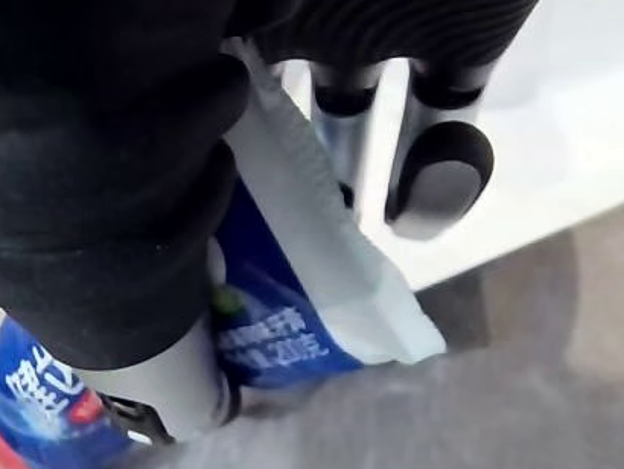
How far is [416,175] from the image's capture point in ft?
0.364

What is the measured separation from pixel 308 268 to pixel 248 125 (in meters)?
0.031

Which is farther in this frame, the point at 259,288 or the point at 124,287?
the point at 259,288

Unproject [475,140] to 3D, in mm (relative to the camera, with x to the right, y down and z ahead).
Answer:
(38, -22, 108)

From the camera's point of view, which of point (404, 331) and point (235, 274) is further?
point (404, 331)

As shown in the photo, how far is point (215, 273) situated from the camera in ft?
0.281

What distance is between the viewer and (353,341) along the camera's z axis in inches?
4.14

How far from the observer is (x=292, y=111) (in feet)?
0.276

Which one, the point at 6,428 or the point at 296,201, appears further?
the point at 6,428

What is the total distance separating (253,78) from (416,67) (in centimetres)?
3.7

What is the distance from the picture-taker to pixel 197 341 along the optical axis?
0.263 feet

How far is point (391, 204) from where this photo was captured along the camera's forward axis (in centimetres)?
12.4

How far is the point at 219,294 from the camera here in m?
0.095

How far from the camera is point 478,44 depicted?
3.29 inches

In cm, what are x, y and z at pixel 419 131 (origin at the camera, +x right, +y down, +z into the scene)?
(2.6, -2.4, 11.1)

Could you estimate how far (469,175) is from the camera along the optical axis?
110 millimetres

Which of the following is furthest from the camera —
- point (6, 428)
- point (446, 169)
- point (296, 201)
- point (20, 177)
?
point (6, 428)

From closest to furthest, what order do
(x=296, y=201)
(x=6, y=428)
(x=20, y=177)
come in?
1. (x=20, y=177)
2. (x=296, y=201)
3. (x=6, y=428)

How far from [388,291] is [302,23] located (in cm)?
6.0

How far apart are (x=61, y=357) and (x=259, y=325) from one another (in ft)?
0.132

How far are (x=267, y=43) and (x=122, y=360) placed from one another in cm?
5.7

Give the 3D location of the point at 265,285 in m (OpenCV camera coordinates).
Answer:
(-0.010, 0.011, 0.094)
